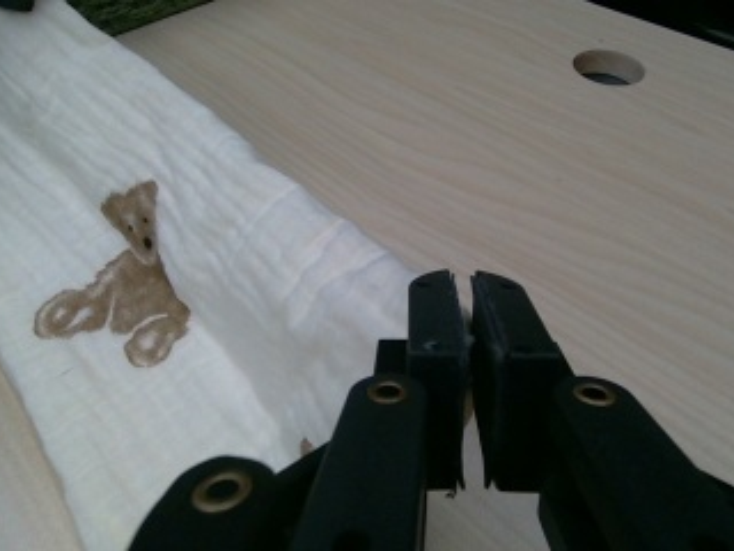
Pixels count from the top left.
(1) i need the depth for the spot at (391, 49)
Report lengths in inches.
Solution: 13.6 inches.
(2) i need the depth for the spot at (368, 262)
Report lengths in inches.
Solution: 6.1 inches.
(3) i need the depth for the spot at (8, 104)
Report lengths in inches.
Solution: 11.0 inches.
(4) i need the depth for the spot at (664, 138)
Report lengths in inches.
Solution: 10.6 inches.
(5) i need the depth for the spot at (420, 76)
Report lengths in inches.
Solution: 12.7 inches.
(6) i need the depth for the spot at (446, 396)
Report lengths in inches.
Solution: 3.0 inches.
